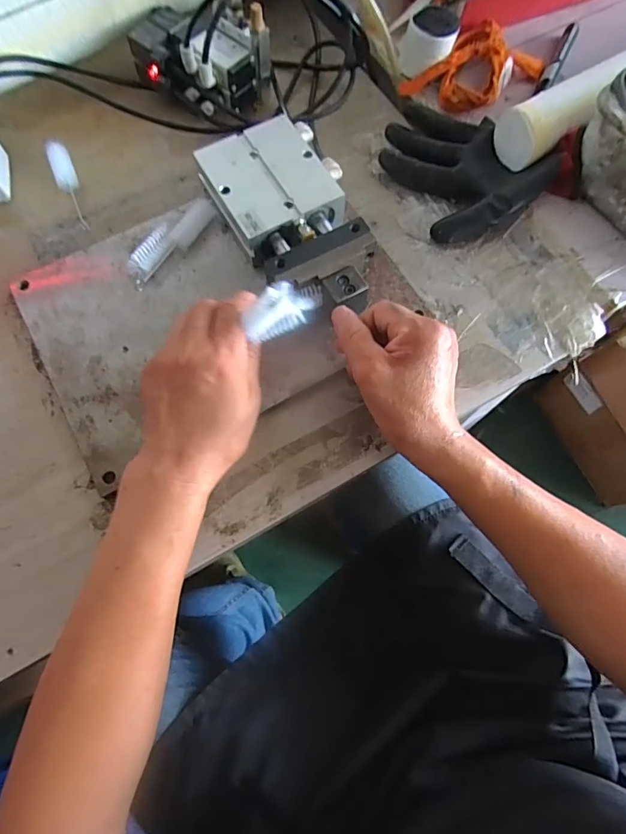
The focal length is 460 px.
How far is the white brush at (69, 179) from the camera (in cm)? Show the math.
Edges: (52, 140), (84, 229)
Real size parallel to the image plane ≈ 9.4 cm
Size in pixels = √((84 - 52)² + (229 - 140)²) = 95 px
Depth = focal length · real size / size in pixels = 460 · 9.4 / 95 = 45.5 cm
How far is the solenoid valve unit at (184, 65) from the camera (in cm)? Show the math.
Edges: (130, 52), (270, 52)
Real size parallel to the image plane ≈ 14.0 cm
Size in pixels = 270 - 130 = 140 px
Depth = focal length · real size / size in pixels = 460 · 14.0 / 140 = 46.0 cm
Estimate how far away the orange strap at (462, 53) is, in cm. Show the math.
Edges: (398, 91), (544, 66)
Real size parallel to the image plane ≈ 15.2 cm
Size in pixels = √((544 - 398)² + (91 - 66)²) = 148 px
Depth = focal length · real size / size in pixels = 460 · 15.2 / 148 = 47.2 cm
